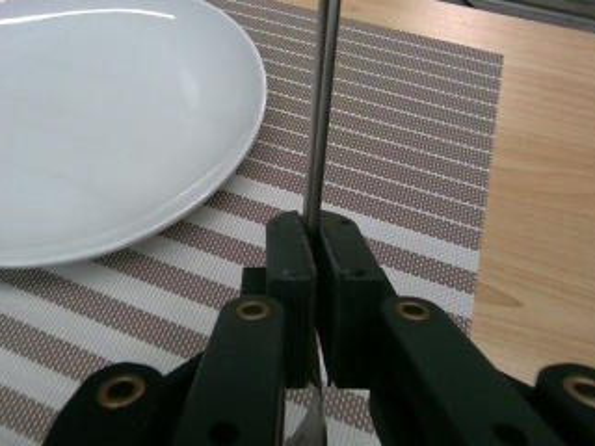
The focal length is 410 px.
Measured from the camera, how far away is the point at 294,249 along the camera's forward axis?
3.44 inches

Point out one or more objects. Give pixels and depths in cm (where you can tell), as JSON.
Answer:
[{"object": "knife", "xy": [322, 103]}, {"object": "plate", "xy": [67, 121], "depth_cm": 20.8}]

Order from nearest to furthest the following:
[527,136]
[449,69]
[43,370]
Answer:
[43,370] < [527,136] < [449,69]

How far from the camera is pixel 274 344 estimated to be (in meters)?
0.06

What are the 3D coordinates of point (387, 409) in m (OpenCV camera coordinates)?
(0.016, 0.033, 0.073)

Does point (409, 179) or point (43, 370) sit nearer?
point (43, 370)

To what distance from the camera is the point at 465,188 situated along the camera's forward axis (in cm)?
20.8

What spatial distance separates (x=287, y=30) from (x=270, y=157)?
108 millimetres

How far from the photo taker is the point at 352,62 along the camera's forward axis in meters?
0.25

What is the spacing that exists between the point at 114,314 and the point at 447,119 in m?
0.20

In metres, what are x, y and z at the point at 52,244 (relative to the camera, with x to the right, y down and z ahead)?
(-0.101, 0.009, 0.160)

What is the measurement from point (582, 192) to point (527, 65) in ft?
0.32

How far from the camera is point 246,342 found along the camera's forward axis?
6.3 centimetres

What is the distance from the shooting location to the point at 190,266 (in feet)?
0.58

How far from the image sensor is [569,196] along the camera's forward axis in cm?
21.0

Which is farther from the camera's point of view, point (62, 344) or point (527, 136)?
point (527, 136)

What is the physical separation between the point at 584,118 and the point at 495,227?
0.337 ft

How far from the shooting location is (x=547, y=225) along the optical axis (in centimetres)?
20.0
